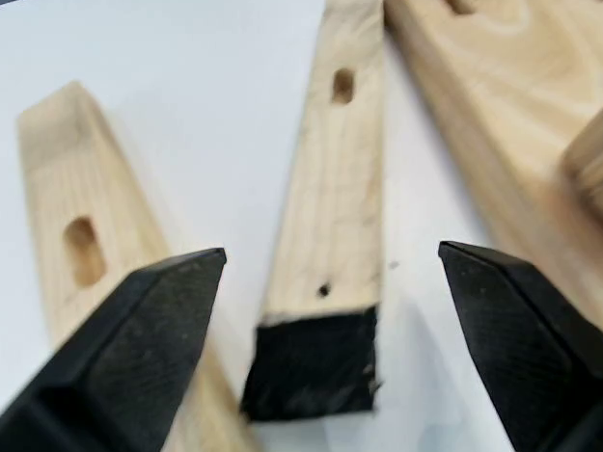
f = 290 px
For the log: distance between the spot at [179, 289] and the spot at [479, 261]?
[a] 0.077 m
[b] 0.042 m
a
Estimate depth: the leg located at [344, 150].
[a] 0.083 m
[b] 0.136 m
b
Depth check: is the spot at [479, 261] in front of the spot at [157, 229] from the camera's point of view?
[a] Yes
[b] No
a
Roughly how far is the leg located at [344, 150] from the spot at [157, 229] in the actual scene?
[a] 0.153 m
[b] 0.096 m
b
depth of the spot at [179, 289]
[a] 0.014 m
[b] 0.042 m
[c] 0.024 m
[d] 0.074 m
d
How far do you reckon the spot at [242, 432] is from the spot at [454, 254]?
[a] 0.086 m
[b] 0.052 m
[c] 0.142 m
[d] 0.235 m
a
Determine whether the spot at [242, 432] is positioned at a distance of less than 0.19 m from the camera.
[a] Yes
[b] No
a
what depth is the spot at [231, 327] at
[a] 0.390 m
[b] 0.108 m
[c] 0.166 m
[d] 0.254 m
b
